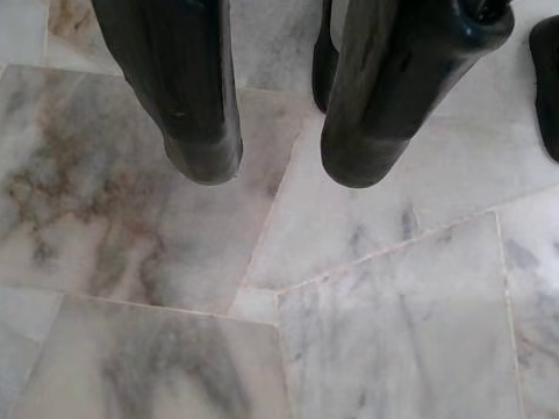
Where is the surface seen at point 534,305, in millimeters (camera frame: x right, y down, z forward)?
(346, 131, 628)

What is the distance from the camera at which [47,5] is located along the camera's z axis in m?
0.617

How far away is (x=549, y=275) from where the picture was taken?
2.050 ft

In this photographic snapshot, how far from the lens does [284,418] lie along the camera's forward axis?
0.647 metres

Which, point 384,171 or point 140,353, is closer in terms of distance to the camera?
point 384,171

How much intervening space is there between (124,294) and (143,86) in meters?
0.621

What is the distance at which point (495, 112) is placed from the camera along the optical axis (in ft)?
2.000

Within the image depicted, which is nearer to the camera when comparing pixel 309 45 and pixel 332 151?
pixel 332 151

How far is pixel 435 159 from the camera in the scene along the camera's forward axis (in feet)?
2.026

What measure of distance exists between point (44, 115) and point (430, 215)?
546 millimetres

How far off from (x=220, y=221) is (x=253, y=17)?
27.7 centimetres

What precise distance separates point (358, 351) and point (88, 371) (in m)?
0.378

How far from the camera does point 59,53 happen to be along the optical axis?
62.2cm

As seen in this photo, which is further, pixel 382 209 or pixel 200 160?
pixel 382 209

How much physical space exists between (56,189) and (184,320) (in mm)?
254

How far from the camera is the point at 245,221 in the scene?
0.630m

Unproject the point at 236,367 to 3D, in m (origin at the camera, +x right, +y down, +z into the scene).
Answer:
(-0.060, 0.219, 0.643)

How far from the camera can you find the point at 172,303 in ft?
2.096

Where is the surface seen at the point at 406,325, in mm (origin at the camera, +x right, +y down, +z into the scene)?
(173, 159, 636)

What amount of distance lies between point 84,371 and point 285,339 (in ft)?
0.941

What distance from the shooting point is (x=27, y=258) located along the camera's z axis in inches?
25.22
